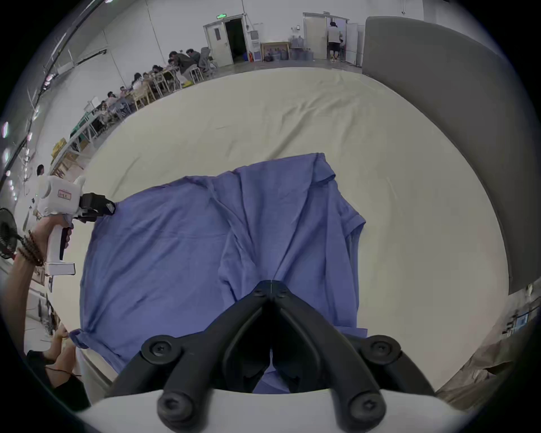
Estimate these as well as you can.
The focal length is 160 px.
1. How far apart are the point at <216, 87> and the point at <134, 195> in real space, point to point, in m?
Around 0.712 meters
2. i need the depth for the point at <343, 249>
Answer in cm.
Around 17.4 centimeters
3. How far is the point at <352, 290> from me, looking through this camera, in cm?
Around 15.0 centimeters
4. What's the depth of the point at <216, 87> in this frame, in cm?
Around 62.0 centimeters
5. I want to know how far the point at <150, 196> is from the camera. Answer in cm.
Around 26.1 centimeters
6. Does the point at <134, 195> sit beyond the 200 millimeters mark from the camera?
Yes
